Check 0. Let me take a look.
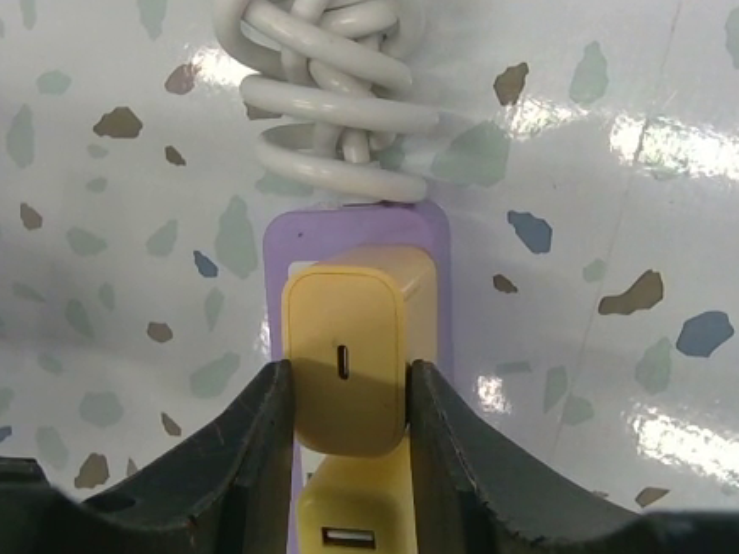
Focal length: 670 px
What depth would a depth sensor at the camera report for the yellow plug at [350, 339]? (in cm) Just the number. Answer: 14.1
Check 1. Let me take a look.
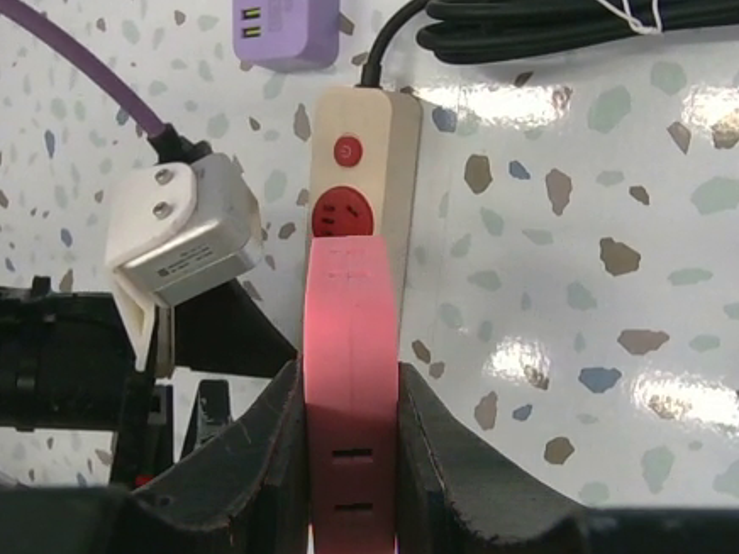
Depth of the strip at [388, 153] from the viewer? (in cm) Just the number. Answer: 32.1
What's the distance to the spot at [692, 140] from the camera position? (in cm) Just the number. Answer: 27.9
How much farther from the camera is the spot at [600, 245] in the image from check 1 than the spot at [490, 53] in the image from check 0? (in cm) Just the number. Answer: 10.9
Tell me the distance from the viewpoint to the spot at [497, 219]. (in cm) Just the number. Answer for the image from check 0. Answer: 20.1
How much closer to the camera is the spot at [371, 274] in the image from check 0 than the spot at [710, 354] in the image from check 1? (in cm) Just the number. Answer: 14.4
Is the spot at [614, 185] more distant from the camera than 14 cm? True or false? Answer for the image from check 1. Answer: true
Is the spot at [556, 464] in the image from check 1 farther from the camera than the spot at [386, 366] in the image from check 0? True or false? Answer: true
